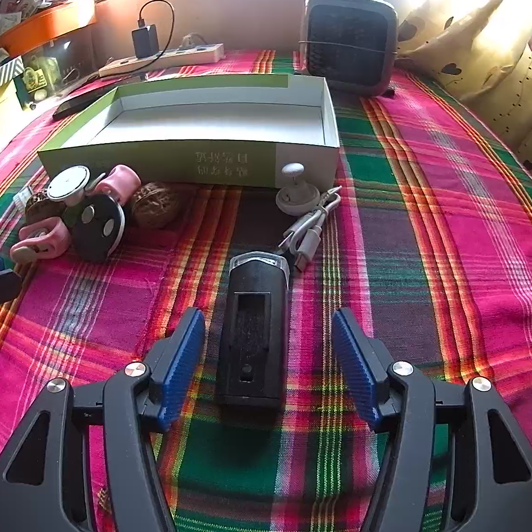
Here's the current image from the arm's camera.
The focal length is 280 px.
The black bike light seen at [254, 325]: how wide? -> 2.5cm
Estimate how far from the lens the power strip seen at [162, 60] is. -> 42.4cm
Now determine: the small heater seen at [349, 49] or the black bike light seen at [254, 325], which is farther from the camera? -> The small heater
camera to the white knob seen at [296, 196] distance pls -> 16.0cm
